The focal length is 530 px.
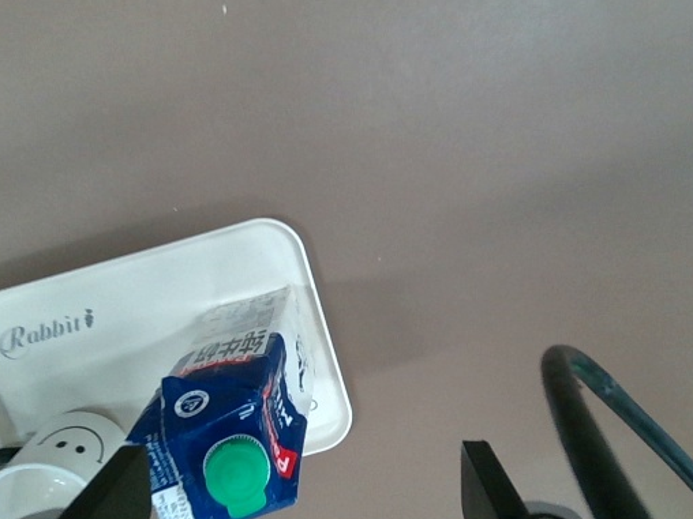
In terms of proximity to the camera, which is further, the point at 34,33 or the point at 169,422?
the point at 34,33

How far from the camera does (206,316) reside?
449mm

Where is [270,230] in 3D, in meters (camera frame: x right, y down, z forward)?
(-0.062, -0.024, 0.435)

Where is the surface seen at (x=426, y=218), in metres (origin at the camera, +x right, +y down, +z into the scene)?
(0.067, -0.035, 0.448)

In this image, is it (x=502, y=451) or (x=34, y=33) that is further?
(x=502, y=451)

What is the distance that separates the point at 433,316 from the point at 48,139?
0.35 m

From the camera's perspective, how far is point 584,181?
450mm

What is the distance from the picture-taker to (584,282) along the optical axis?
47.2 centimetres

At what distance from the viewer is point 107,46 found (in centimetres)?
40.0

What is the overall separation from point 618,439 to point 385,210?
0.32m

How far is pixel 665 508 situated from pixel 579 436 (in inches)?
22.03

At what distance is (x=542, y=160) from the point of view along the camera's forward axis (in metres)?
0.44

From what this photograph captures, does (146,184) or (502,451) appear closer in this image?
(146,184)

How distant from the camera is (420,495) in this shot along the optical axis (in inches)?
20.25

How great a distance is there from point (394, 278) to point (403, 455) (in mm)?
176

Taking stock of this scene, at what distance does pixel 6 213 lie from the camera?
0.42 meters

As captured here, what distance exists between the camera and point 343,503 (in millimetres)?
511

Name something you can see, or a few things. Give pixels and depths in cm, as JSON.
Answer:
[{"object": "tray", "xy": [107, 304], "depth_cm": 44.2}]
